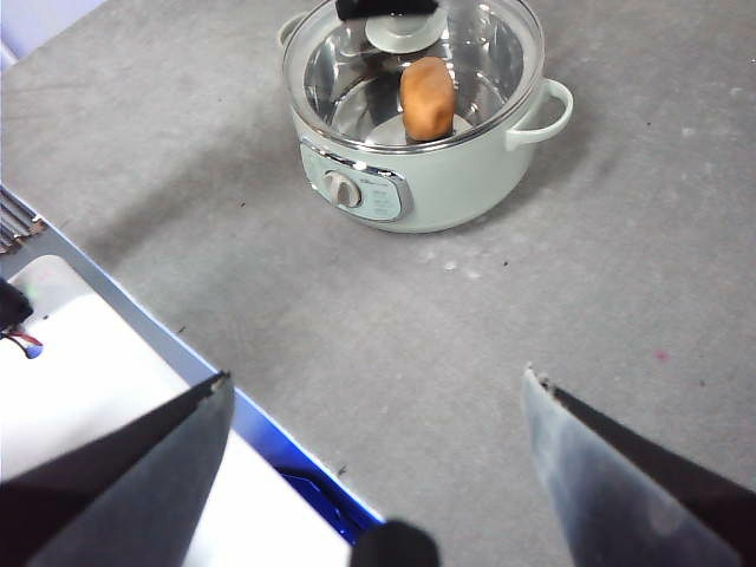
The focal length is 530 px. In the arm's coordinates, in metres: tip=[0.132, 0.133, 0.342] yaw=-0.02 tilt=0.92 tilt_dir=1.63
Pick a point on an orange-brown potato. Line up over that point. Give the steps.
Orange-brown potato: pixel (428, 99)
Spot straight below the gripper: (424, 536)
Gap right in the image ~ 0.017 m
Gap up in the image ~ 0.361 m
Image right, in the arm's axes = (cos(yaw), sin(yaw)) = (cos(-0.02), sin(-0.02)) = (1.000, -0.020)
Image up, in the arm's axes = (-sin(yaw), cos(yaw)) = (0.020, 1.000)
Move = gap right * image right + gap up * image up = 0.017 * (1.000, -0.020) + 0.361 * (0.020, 1.000) = (0.024, 0.361) m
Goal = tip + move = (0.132, 0.133) + (0.024, 0.361) = (0.156, 0.494) m
Length of the move = sqrt(0.024**2 + 0.361**2) = 0.362 m
Already lined up (within 0.02 m)? 0.362 >= 0.02, so no
